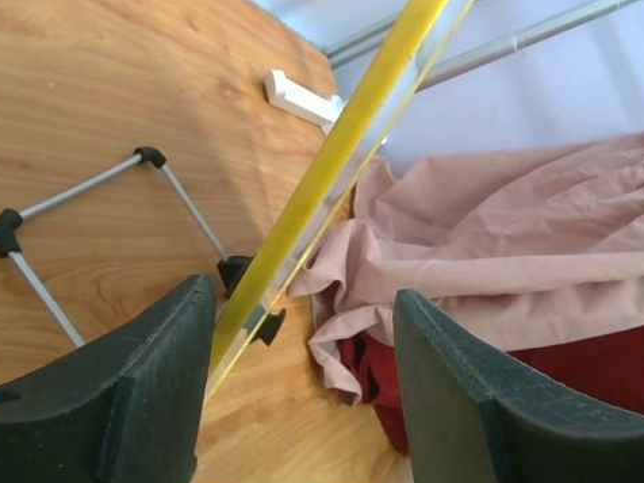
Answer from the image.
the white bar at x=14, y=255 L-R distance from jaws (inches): left 6
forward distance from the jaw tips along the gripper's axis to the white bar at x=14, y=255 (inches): 3
